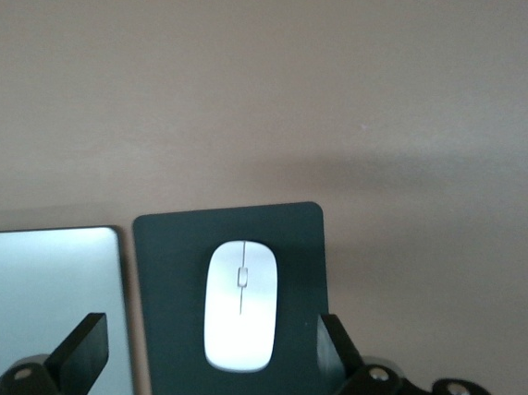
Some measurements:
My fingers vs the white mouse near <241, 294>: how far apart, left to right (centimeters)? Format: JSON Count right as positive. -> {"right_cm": 1.6}
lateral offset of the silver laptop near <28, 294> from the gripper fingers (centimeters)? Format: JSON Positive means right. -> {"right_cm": -16.9}
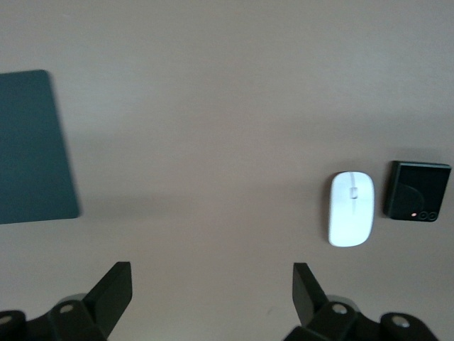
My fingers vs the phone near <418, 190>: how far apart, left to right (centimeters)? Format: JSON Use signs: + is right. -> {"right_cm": 27.5}
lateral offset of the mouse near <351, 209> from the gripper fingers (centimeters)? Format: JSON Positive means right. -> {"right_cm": 17.7}
